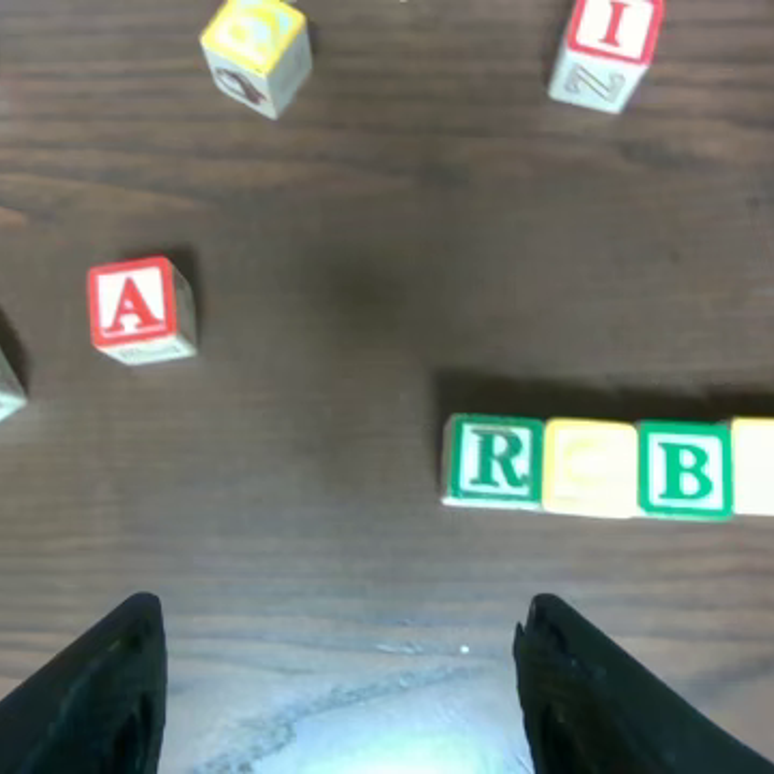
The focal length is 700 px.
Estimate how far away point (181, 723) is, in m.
0.25
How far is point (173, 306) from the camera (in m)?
0.24
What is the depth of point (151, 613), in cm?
9.0
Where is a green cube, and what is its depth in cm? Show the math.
Pixel: (686, 448)
Edge pixels: (685, 424), (685, 519)
Apparent span = 519 − 424 = 95 px
Real span ≈ 3.1 cm
Distance from the camera = focal length × real span ÷ apparent span = 700 × 3.1 ÷ 95 = 22.8 cm
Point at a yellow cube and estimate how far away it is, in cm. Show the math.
Pixel: (592, 448)
Edge pixels: (545, 468), (637, 468)
Apparent span = 637 − 545 = 92 px
Real span ≈ 3.0 cm
Distance from the camera = focal length × real span ÷ apparent span = 700 × 3.0 ÷ 92 = 22.8 cm
